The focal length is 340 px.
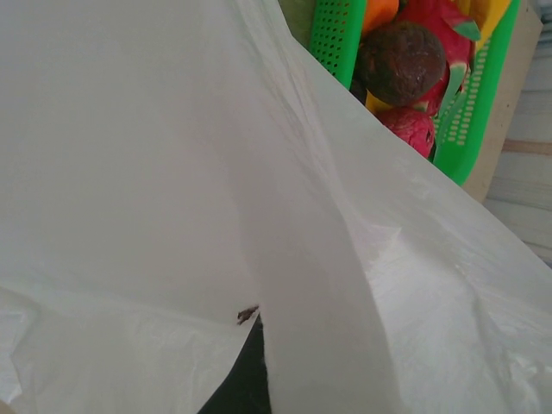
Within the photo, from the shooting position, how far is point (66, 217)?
16.0 cm

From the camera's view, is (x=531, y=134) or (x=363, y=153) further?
(x=531, y=134)

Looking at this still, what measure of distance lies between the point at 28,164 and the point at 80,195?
2.5cm

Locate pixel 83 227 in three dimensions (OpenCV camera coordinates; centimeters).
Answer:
(-9.2, 1.1, 16.2)

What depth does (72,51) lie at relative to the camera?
151 millimetres

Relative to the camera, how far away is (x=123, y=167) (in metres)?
0.165

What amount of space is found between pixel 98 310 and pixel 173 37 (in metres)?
0.136

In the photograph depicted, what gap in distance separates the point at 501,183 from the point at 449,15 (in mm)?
528

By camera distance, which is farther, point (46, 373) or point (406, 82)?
point (406, 82)

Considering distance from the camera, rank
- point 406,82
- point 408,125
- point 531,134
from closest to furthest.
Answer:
point 406,82 → point 408,125 → point 531,134

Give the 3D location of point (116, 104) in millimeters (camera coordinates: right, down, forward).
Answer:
(-76, -48, 161)

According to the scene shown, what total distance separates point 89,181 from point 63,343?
76mm

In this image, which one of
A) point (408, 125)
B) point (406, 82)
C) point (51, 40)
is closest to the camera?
point (51, 40)

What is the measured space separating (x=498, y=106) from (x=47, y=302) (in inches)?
29.79

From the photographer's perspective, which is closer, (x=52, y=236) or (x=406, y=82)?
(x=52, y=236)

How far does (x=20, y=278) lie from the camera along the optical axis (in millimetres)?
151

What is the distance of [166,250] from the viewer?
0.568 feet

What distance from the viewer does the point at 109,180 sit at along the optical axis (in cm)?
16.4

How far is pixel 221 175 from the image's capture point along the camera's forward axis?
167 millimetres

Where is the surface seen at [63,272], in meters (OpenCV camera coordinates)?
(-0.100, 0.032, 0.159)

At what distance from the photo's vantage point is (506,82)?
24.88 inches

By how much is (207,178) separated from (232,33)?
0.223 feet

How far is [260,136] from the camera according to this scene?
149mm
